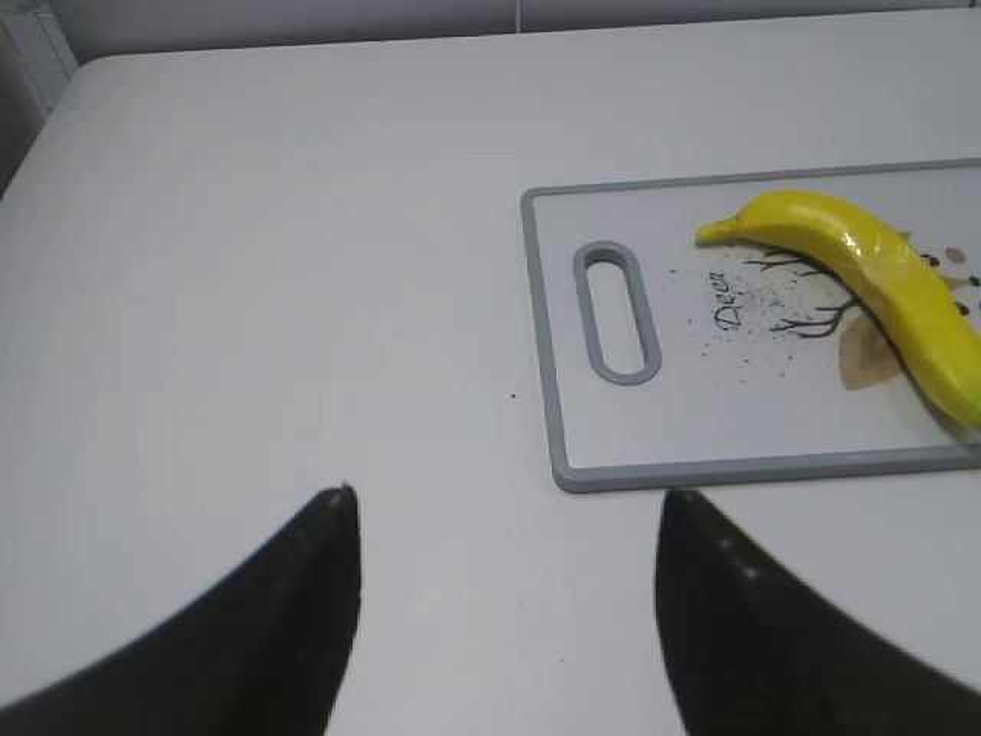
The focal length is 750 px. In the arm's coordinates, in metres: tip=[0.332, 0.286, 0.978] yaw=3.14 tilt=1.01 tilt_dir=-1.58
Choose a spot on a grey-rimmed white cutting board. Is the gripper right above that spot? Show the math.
Grey-rimmed white cutting board: at (744, 394)
Spot straight below the gripper: below the picture
Error right in the picture ≈ 0.130 m
Error up in the picture ≈ 0.172 m
Picture right, in the arm's axes = (cos(yaw), sin(yaw)) = (cos(3.14), sin(3.14)) = (-1.000, 0.002)
Picture up, in the arm's axes = (-sin(yaw), cos(yaw)) = (-0.002, -1.000)
Move = error right · picture right + error up · picture up = 0.130 · (-1.000, 0.002) + 0.172 · (-0.002, -1.000) = (-0.130, -0.172) m
Target = tip + move = (0.332, 0.286) + (-0.130, -0.172) = (0.202, 0.114) m
Length of the move = √((-0.130)² + (-0.172)²) = 0.216 m
Lined up (within 0.02 m)? 0.216 ≥ 0.02, so no
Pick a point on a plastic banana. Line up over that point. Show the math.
Plastic banana: at (819, 226)
Spot straight below the gripper: below the picture
Error right in the picture ≈ 0.185 m
Error up in the picture ≈ 0.272 m
Picture right, in the arm's axes = (cos(yaw), sin(yaw)) = (cos(3.14), sin(3.14)) = (-1.000, 0.002)
Picture up, in the arm's axes = (-sin(yaw), cos(yaw)) = (-0.002, -1.000)
Move = error right · picture right + error up · picture up = 0.185 · (-1.000, 0.002) + 0.272 · (-0.002, -1.000) = (-0.186, -0.272) m
Target = tip + move = (0.332, 0.286) + (-0.186, -0.272) = (0.146, 0.014) m
Length of the move = √((-0.186)² + (-0.272)²) = 0.330 m
Lined up before the move (within 0.02 m)? 0.330 ≥ 0.02, so no
